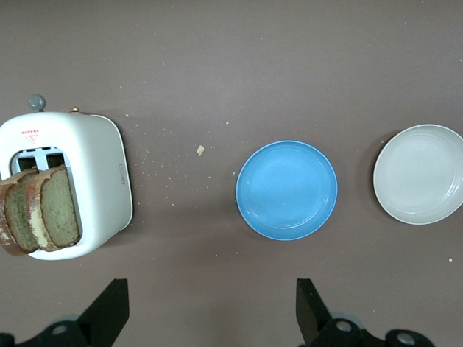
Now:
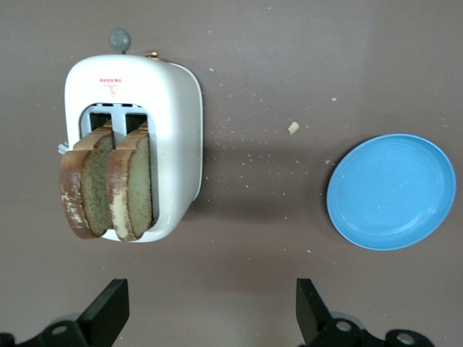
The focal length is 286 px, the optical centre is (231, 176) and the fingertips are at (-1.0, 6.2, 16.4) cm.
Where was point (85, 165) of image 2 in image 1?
[9, 194]
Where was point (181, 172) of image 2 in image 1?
[98, 194]
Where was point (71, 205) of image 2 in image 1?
out of view
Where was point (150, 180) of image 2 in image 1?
[72, 203]
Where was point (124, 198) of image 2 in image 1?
[39, 213]
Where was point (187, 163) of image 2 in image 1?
[107, 188]
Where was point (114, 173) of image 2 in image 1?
[29, 195]
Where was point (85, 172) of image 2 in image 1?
[10, 200]
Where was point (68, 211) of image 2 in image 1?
out of view
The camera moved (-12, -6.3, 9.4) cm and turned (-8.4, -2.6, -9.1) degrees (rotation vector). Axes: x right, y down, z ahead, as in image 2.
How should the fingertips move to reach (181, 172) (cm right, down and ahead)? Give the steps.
Match in image 1: (98, 194)
Lens distortion: small
Corrected for the turn = (98, 194) rotated by (8.4, 2.6, 9.1) degrees = (115, 132)
Disparity in x = 115 - 181 = -66 px
Pixels from centre = 115 - 231 = -116 px
Depth = (focal length * move right - pixels from centre * move ahead) / disparity = (286 * (-12) - (-116) * 9.4) / (-66) = (-3432 - (-1090.4)) / (-66) = -2341.6 / (-66) = 35.5 cm
Right of the camera = (x - centre x) * depth / focal length = (181 - 231) * 35.5 / 286 = -6.2 cm
Down from the camera = (y - centre y) * depth / focal length = (172 - 176) * 35.5 / 286 = -0.5 cm
Offset = (right, down, depth) - fingertips = (-6.2, -0.5, 35.5) - (-1.0, 6.2, 16.4) = (-5.2, -6.7, 19.1) cm
Between the fingers? no
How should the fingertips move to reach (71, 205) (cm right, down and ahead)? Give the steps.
Match in image 1: out of view, so can't triangulate
Depth ~ 26.3 cm
Right of the camera = (x - centre x) * depth / focal length = (71 - 231) * 26.3 / 286 = -14.7 cm
Down from the camera = (y - centre y) * depth / focal length = (205 - 176) * 26.3 / 286 = 2.7 cm
Offset = (right, down, depth) - fingertips = (-14.7, 2.7, 26.3) - (-1.0, 6.2, 16.4) = (-13.7, -3.5, 9.9) cm
Between the fingers? no
